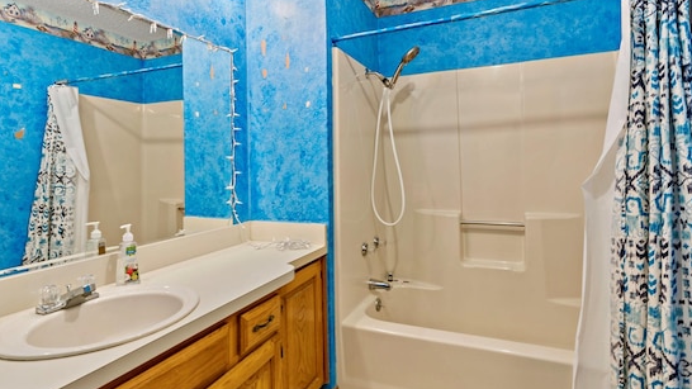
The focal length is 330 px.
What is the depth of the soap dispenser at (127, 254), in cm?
121.4
